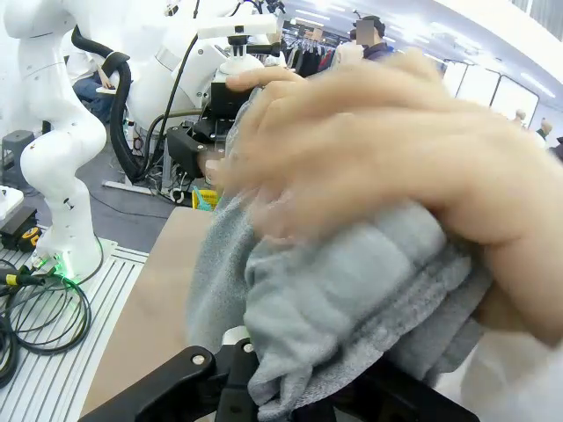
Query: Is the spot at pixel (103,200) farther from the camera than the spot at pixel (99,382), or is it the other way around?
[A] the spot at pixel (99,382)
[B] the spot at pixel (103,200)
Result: B
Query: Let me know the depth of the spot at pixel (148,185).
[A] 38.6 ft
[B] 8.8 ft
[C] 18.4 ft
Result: B
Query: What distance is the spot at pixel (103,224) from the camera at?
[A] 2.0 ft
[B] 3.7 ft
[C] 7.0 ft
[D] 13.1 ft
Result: C
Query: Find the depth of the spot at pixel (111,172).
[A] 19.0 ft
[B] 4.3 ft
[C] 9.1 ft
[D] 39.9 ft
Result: C
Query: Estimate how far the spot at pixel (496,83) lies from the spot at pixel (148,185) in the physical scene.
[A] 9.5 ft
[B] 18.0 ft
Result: B
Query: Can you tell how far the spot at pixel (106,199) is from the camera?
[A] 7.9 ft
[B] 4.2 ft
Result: A
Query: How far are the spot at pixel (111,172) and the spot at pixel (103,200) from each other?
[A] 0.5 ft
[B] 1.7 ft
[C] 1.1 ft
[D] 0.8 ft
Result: B
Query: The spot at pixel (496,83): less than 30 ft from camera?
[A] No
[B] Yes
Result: B
